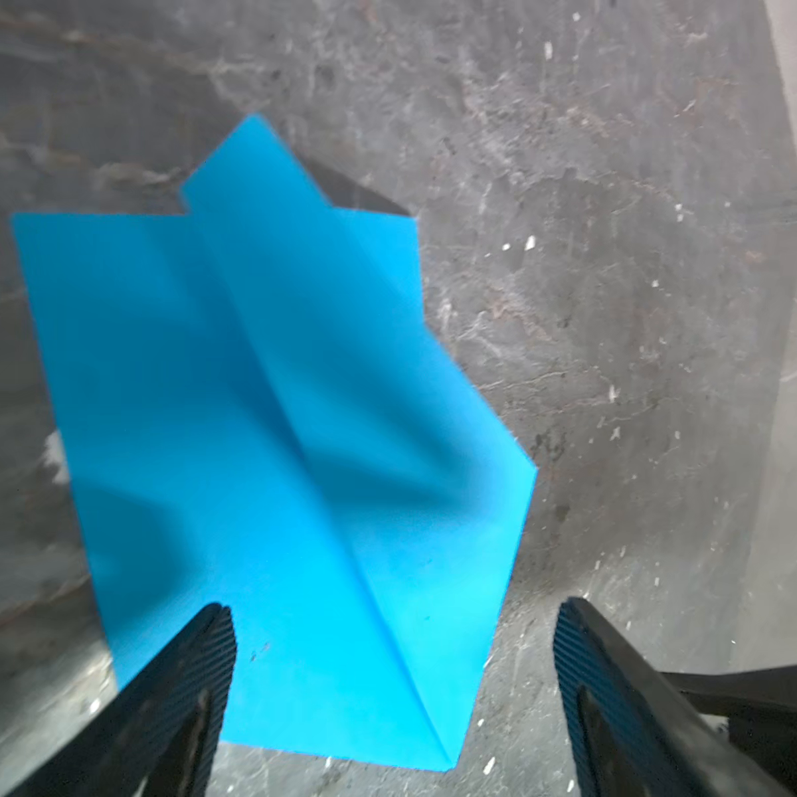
Input: Report the horizontal and vertical correction that brings the gripper in line with the blue paper at (x=276, y=427).
A: right by 3 centimeters and down by 3 centimeters
B: left by 3 centimeters and up by 3 centimeters
C: left by 3 centimeters and down by 3 centimeters
D: right by 3 centimeters and up by 3 centimeters
Output: B
Input: Could you estimate how far the blue paper at (x=276, y=427) is from the camera?
A: 11 centimeters
B: 7 centimeters
Output: A
